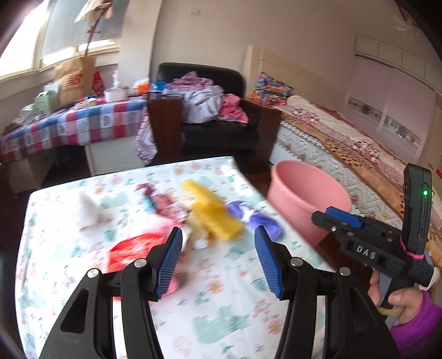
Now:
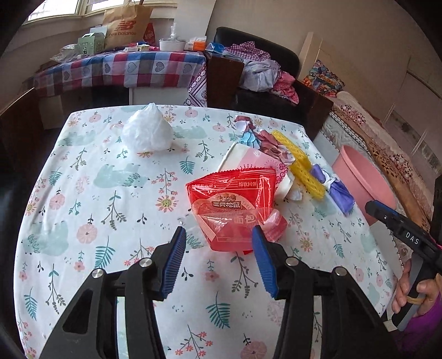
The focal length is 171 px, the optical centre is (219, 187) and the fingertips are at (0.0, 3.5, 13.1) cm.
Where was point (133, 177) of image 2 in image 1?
[76, 250]
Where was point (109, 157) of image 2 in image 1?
[61, 234]
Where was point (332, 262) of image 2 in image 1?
[249, 299]
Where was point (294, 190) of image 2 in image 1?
[197, 240]
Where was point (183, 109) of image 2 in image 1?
[110, 178]
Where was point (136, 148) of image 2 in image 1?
[75, 226]
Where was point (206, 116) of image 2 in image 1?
[128, 180]
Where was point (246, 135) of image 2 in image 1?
[144, 202]
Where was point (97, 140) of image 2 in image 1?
[52, 219]
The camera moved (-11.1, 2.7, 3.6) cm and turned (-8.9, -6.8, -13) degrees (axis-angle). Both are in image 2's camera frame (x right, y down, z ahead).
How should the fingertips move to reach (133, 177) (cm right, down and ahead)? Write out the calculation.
In image 1: (76, 250)
Lens distortion: too large to triangulate
Depth by eye ≈ 17.6 cm
Right of the camera ≈ -9.8 cm
Down from the camera ≈ -1.1 cm
Offset = (right, down, depth) - fingertips = (-9.8, -1.1, 17.6) - (0.0, 3.5, 13.1) = (-9.8, -4.6, 4.5) cm
Would the fingertips close on that exact spot? no
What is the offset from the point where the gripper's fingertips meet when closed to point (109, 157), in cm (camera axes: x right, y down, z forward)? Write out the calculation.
In image 1: (61, 234)
Lens distortion: too large to triangulate
Depth by eye ≈ 18.5 cm
Right of the camera ≈ -14.3 cm
Down from the camera ≈ -4.0 cm
Offset = (right, down, depth) - fingertips = (-14.3, -4.0, 18.5) - (0.0, 3.5, 13.1) = (-14.3, -7.5, 5.4) cm
Would the fingertips close on that exact spot? no
